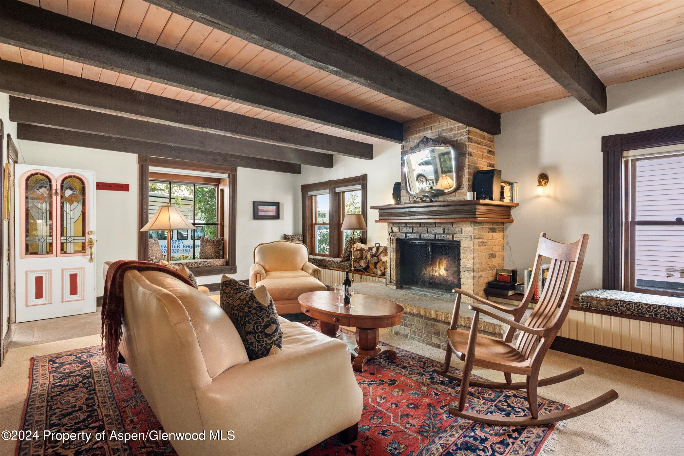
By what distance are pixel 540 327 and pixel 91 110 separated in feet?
15.8

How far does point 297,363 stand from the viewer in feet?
5.19

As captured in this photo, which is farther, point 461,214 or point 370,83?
point 461,214

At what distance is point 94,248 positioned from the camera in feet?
15.4

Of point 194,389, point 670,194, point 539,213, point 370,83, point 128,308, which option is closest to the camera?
point 194,389

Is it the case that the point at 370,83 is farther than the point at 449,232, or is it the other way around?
the point at 449,232

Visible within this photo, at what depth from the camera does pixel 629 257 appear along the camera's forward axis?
10.6ft

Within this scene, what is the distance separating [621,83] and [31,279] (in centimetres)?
677

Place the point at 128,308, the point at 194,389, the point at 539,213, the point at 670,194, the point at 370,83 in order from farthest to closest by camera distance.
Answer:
the point at 539,213
the point at 670,194
the point at 370,83
the point at 128,308
the point at 194,389

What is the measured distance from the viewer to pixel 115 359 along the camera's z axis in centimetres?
208

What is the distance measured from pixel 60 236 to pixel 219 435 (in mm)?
4495

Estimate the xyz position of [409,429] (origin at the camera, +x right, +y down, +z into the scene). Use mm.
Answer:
(383, 1140, 1948)

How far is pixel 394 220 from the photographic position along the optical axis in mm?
4527

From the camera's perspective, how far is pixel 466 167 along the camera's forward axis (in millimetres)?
3828

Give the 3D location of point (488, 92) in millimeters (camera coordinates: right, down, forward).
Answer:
(1433, -1331, 3375)

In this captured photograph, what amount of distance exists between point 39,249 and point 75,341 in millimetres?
1660

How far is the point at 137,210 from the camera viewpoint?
5398 millimetres

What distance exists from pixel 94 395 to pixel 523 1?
361 centimetres

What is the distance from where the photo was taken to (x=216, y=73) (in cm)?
275

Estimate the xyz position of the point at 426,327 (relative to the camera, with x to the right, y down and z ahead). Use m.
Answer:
(0.87, 1.03, 3.55)

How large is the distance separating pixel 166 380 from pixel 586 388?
9.05 ft

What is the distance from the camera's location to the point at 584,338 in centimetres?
311

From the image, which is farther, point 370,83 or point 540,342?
point 370,83
